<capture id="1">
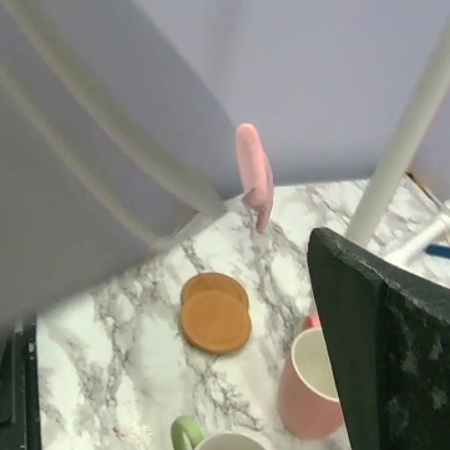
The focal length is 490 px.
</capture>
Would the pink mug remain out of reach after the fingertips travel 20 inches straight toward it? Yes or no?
No.
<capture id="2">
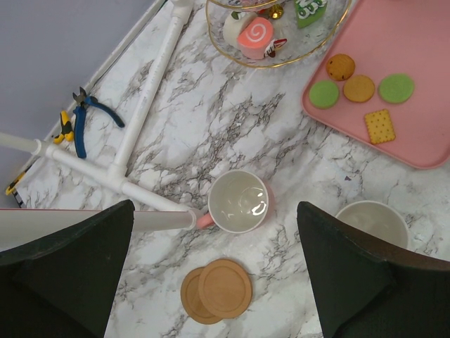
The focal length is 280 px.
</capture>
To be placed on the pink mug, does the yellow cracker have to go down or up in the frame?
down
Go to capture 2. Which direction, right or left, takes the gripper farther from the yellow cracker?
left
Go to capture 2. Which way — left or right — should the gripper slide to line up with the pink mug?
right
